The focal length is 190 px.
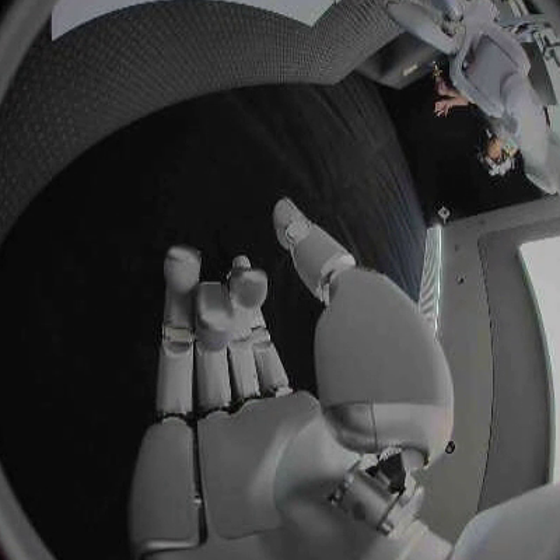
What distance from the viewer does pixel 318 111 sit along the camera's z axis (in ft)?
3.444

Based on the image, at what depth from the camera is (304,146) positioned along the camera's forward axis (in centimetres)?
95.1

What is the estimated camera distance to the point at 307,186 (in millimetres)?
950

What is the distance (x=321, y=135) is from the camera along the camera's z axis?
3.446ft

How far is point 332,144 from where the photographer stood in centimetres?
112.3

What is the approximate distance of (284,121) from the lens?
86.7 cm

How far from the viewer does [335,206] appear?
1.097m
